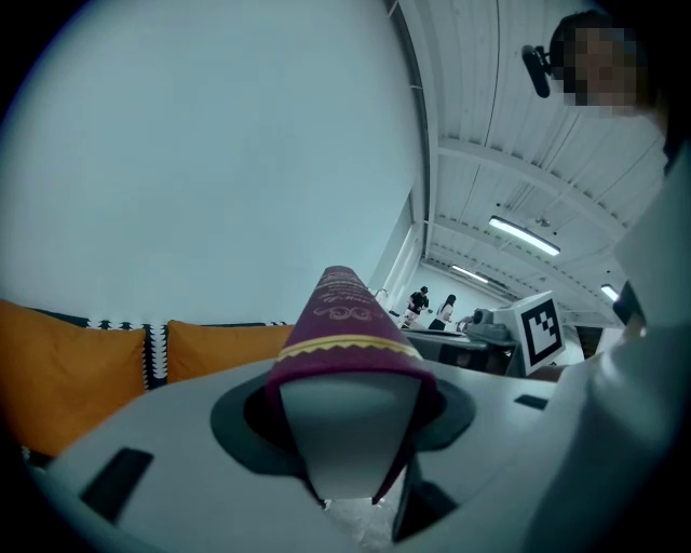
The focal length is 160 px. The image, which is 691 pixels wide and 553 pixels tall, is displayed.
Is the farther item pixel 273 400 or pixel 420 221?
pixel 420 221

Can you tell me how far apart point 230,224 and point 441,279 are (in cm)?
582.4

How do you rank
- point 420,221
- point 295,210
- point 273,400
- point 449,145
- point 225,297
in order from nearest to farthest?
point 273,400 → point 225,297 → point 295,210 → point 449,145 → point 420,221

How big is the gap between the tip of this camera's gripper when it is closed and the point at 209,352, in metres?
0.483

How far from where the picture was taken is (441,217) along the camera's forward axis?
9.904 ft

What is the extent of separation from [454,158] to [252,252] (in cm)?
242.6

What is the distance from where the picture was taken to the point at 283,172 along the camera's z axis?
0.517m

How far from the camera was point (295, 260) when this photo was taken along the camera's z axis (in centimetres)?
75.3

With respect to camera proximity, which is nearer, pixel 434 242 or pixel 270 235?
pixel 270 235

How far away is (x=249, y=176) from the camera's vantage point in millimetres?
431

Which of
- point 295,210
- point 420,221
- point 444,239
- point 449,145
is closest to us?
point 295,210

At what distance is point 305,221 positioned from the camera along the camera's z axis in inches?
27.84

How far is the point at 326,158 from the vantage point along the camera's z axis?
0.639 m

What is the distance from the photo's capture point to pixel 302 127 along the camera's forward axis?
18.94 inches

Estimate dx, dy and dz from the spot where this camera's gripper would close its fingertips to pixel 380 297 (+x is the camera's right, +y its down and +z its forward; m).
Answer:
(0.442, 0.221, 1.821)

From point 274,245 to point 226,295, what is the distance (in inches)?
10.56

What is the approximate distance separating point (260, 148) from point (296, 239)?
1.276 feet

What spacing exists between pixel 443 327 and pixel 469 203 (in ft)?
8.779

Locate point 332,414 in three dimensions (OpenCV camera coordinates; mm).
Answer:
(-5, 66, 63)

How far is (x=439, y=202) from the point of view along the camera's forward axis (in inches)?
101.57

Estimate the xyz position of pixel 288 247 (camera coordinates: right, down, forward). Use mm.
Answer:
(-241, -120, 692)

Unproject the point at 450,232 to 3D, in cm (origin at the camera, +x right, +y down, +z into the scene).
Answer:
(255.5, -100.9, 339.7)

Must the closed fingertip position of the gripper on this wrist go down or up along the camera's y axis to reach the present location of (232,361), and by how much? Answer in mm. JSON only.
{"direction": "down", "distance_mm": 214}

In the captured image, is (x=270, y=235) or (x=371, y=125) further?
(x=371, y=125)

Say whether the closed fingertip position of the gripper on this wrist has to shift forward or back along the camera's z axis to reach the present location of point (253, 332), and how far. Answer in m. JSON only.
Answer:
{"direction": "forward", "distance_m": 0.408}

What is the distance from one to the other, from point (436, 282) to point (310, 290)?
527.4cm

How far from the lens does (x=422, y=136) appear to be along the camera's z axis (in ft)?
4.778
